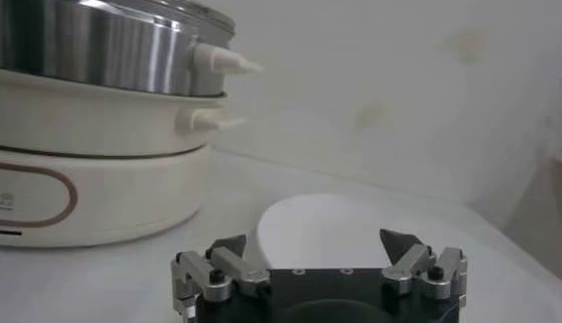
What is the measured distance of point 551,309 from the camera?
308mm

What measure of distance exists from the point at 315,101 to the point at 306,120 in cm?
4.4

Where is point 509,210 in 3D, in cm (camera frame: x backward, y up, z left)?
(-70.9, -11.1, -51.1)

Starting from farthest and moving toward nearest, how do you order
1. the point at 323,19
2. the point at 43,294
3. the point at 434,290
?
the point at 323,19 → the point at 43,294 → the point at 434,290

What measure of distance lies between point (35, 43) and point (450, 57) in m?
0.665

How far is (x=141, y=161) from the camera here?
0.305 m

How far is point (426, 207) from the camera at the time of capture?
63.6 centimetres

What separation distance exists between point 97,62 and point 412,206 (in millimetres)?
561

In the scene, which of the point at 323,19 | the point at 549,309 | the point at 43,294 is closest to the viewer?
the point at 43,294

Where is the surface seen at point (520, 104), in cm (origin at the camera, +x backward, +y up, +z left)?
(-65.5, 11.9, -49.6)

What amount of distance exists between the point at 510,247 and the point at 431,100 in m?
0.313

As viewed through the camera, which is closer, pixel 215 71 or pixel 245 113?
pixel 215 71

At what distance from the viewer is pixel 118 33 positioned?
26.5cm

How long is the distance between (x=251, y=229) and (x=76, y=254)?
0.180 meters

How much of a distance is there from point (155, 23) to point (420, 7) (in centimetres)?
54.5

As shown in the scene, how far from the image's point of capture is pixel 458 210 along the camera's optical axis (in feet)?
2.178

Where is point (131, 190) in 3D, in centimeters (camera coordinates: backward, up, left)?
(-30.4, -2.6, 13.4)

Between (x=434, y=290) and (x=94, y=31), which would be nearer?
(x=434, y=290)

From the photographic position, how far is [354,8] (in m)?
0.641

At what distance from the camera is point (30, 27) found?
243 millimetres

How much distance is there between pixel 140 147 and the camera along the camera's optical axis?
301 millimetres

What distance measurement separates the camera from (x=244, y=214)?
445mm

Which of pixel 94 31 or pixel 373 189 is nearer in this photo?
pixel 94 31
